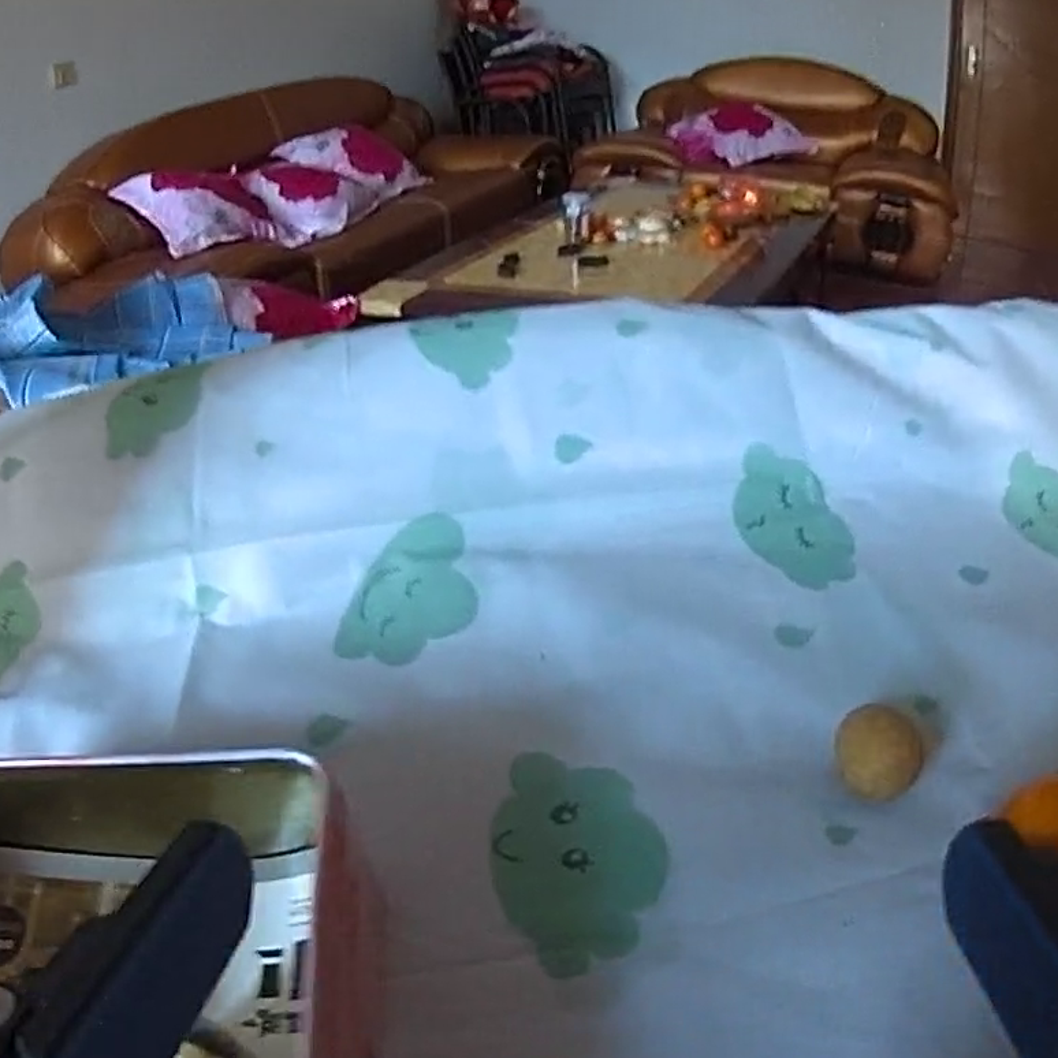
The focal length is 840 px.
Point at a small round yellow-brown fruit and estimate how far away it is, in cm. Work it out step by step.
Location: (879, 744)
Endpoints: (856, 795), (898, 710)
Span in pixels = √((898 - 856)² + (795 - 710)²) = 95 px
Physical span ≈ 2.5 cm
Depth = focal length × physical span / span in pixels = 840 × 2.5 / 95 = 22.1 cm
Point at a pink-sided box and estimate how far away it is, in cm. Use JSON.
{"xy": [310, 1021], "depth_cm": 12.2}
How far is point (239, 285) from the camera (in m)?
1.382
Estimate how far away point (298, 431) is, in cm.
30.3
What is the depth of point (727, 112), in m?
3.019
